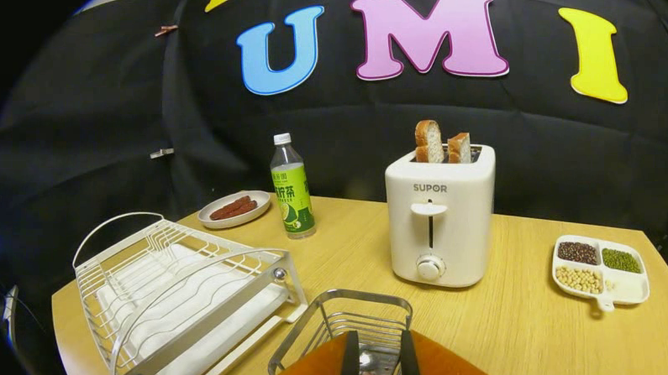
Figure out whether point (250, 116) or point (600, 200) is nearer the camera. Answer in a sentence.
When point (600, 200) and point (250, 116) are compared by distance to the camera, the closer is point (600, 200).

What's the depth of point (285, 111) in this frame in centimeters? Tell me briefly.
From the lens, point (285, 111) is about 76.1 cm away.

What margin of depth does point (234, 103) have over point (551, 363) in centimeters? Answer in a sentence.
Measured from the camera, point (234, 103) sits behind point (551, 363) by 71.9 cm.

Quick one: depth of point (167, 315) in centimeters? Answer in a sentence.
From where the picture was taken, point (167, 315) is about 29.5 cm away.

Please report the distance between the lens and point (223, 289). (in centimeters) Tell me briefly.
The distance between the lens and point (223, 289) is 34.6 cm.

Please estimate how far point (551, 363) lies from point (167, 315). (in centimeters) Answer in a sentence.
A string stretched from point (551, 363) to point (167, 315) would measure 46.8 cm.

